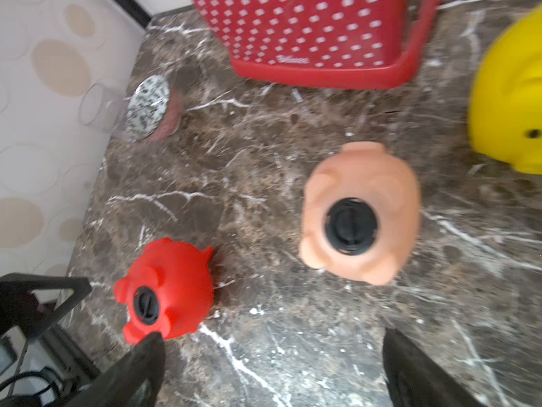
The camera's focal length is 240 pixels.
Operator: To shift a digital zoom from framing the peach-pink piggy bank at [360, 215] to framing the yellow piggy bank at [539, 101], which horizontal direction must the view pan in the image, right or left?
Robot: right
Operator: If a wipe transition reveals the image starting from the right edge, is the gripper revealed before or after the yellow piggy bank at [539, 101]?
Robot: after
Operator: In a 180-degree rotated copy of this photo, is the gripper to the right of the peach-pink piggy bank at [360, 215]?
Robot: yes
